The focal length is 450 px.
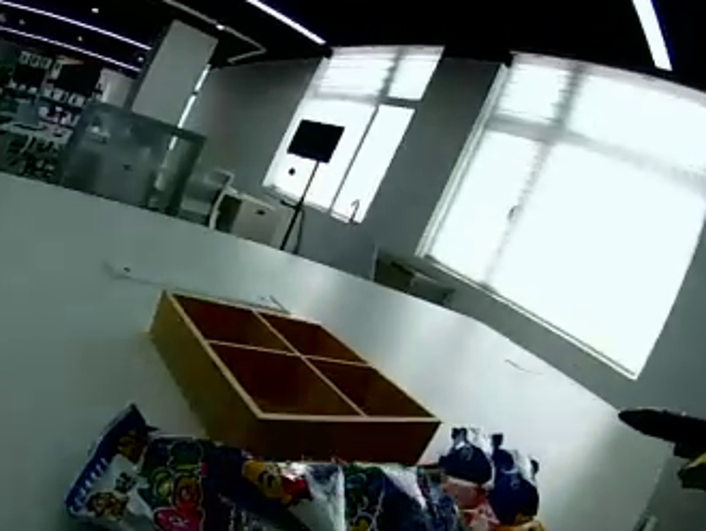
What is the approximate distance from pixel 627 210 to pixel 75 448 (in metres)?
2.71

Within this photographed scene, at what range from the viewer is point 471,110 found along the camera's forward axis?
3.12 meters

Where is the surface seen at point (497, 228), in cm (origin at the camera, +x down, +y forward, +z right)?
(-26.5, 282.4, 93.6)

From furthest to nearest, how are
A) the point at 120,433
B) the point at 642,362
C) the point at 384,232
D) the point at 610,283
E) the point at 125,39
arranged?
the point at 125,39 > the point at 384,232 > the point at 610,283 > the point at 642,362 > the point at 120,433

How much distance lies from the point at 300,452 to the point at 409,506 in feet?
0.57

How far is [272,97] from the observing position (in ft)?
16.63

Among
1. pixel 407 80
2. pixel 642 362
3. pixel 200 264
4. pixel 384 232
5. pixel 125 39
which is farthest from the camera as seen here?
pixel 125 39

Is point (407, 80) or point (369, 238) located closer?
point (369, 238)

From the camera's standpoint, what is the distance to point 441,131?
129.27 inches

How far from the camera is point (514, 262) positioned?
2685 millimetres

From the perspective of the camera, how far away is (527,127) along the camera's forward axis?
2.83 m

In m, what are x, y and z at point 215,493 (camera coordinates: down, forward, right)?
(0.115, 0.200, -0.071)

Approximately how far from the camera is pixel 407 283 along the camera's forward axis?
2.67 meters

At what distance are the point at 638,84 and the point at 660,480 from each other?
233.5 centimetres

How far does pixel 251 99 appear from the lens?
540.6 centimetres

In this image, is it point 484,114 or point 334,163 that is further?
point 334,163

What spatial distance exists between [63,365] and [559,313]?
8.384 feet

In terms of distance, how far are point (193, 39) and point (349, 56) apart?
209.8 cm

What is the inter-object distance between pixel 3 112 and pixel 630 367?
6337 mm

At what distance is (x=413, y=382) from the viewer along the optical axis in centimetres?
63.8

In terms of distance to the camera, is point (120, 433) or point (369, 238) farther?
point (369, 238)

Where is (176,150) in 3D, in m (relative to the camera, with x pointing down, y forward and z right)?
(-0.391, 1.357, -0.563)

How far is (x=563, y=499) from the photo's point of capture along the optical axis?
438 millimetres
